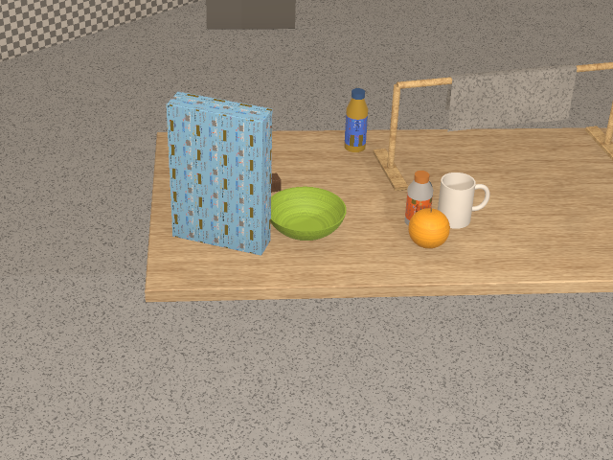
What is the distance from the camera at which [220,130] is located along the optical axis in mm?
2040

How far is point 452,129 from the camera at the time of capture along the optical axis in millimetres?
2403

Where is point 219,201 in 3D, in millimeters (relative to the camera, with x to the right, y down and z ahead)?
(-167, -54, 2131)

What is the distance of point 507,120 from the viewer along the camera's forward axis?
2.43 m

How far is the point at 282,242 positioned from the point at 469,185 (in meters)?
0.41

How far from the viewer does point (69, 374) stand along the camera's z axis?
3.06 metres

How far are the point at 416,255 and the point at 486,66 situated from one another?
266.8 cm

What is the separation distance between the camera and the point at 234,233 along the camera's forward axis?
2.16 meters

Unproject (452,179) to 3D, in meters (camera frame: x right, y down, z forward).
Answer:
(0.300, -0.103, 2.279)

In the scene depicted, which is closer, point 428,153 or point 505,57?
point 428,153

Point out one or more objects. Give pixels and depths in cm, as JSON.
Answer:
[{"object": "bowl", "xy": [306, 213], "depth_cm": 228.5}]

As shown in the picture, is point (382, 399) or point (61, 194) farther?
point (61, 194)

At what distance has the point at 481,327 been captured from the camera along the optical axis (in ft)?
10.75

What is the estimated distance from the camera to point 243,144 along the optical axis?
204.0 cm

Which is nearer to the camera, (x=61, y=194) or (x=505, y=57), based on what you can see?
(x=61, y=194)

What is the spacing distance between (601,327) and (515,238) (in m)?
1.17

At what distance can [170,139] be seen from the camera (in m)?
2.09

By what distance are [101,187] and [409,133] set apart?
5.171 ft
